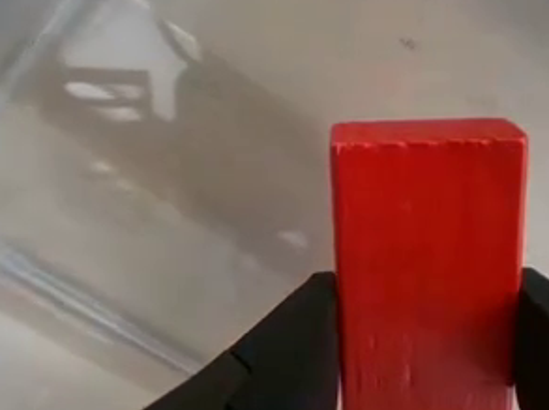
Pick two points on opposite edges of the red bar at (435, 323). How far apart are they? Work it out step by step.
True size ≈ 2.7 cm
Edge pixels: (340, 323), (512, 323)
Size in pixels = 512 − 340 = 172 px
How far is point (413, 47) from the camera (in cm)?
12.9
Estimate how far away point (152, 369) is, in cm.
14.3
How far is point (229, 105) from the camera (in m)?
0.126
